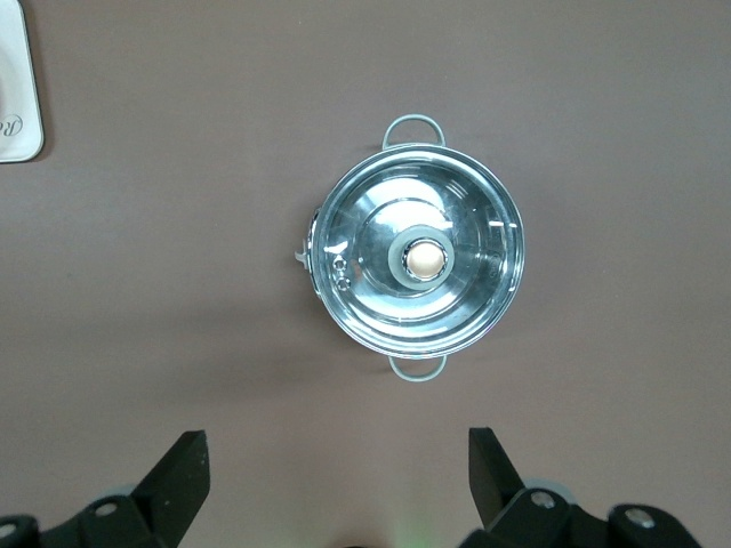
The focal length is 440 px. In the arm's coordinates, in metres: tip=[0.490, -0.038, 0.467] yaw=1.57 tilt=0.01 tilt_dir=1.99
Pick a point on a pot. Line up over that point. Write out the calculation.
Pot: pixel (419, 264)
Spot straight below the gripper: (354, 289)
Offset right in the image: about 0.068 m
Offset up in the image: about 0.038 m
Image right, in the arm's axes = (cos(yaw), sin(yaw)) = (cos(1.57), sin(1.57)) = (0.001, 1.000)
Image up, in the arm's axes = (-sin(yaw), cos(yaw)) = (-1.000, 0.001)
Move = offset right * image right + offset up * image up = 0.068 * (0.001, 1.000) + 0.038 * (-1.000, 0.001) = (-0.038, 0.068) m
New position = tip + move = (0.490, -0.038) + (-0.038, 0.068) = (0.452, 0.030) m
Length of the move = sqrt((-0.038)^2 + 0.068^2) = 0.078 m
Lined up before the move (within 0.02 m)? 0.078 >= 0.02, so no
